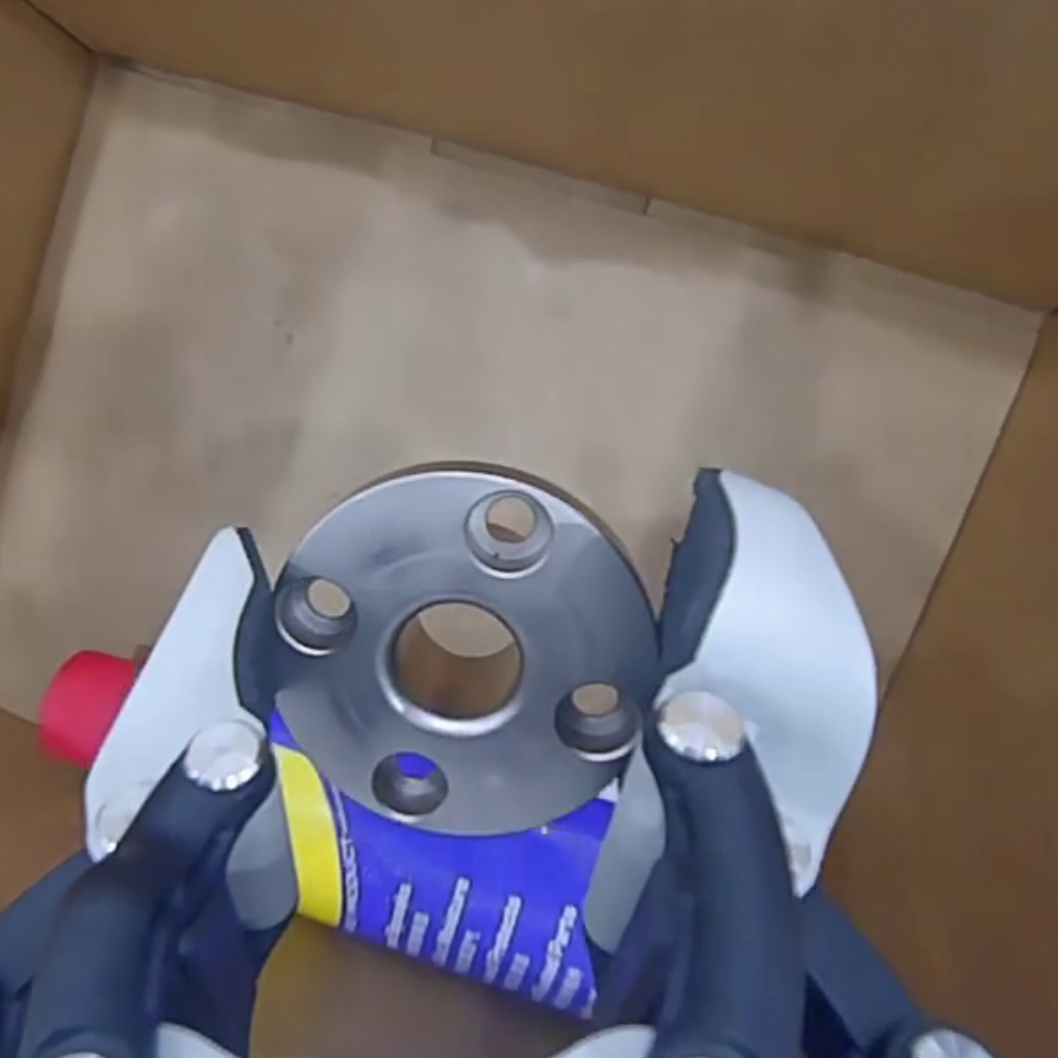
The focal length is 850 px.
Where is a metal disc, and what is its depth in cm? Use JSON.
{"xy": [543, 642], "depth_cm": 11.2}
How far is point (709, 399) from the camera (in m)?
0.23
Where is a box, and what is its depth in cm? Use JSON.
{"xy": [566, 83], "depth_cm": 17.7}
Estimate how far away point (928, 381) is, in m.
0.22
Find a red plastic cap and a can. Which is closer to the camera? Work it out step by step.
Red plastic cap: at (81, 709), depth ~ 22.9 cm
Can: at (462, 919), depth ~ 19.6 cm
Comparison: 19.6 < 22.9
Closer: can
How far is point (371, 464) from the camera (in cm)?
25.3
